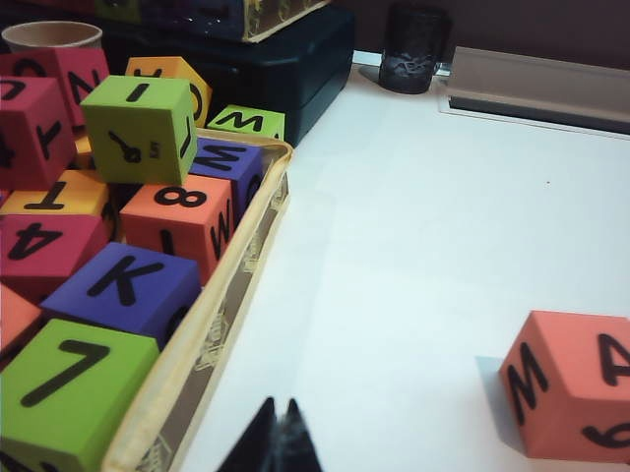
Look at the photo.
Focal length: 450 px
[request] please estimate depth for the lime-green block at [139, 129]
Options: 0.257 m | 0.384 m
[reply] 0.257 m
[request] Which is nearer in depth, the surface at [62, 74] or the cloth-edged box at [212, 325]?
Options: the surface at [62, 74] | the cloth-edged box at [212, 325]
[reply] the cloth-edged box at [212, 325]
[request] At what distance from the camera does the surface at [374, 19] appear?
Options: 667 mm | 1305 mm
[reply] 667 mm
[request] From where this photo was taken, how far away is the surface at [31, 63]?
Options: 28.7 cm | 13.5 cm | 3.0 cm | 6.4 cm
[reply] 28.7 cm
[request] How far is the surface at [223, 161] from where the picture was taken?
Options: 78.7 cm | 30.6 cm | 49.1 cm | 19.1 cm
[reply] 30.6 cm
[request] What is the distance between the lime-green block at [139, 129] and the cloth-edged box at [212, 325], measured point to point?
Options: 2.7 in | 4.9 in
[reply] 4.9 in
